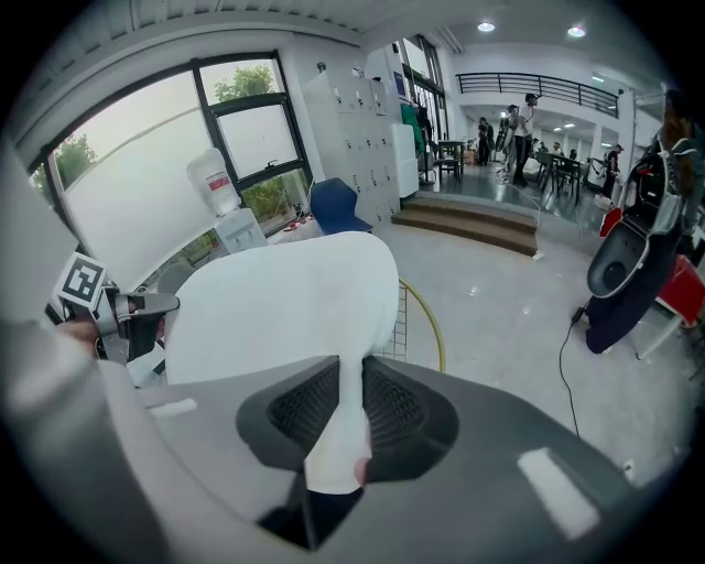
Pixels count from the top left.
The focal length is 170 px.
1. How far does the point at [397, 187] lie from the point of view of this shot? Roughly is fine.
around 2.0 m
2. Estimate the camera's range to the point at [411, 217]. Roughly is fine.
around 2.0 m
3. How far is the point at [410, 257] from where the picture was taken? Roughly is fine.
around 1.6 m
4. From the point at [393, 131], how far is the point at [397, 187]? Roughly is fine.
around 0.7 m
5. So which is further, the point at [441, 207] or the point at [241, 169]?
the point at [441, 207]
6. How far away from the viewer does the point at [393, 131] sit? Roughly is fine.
around 1.6 m
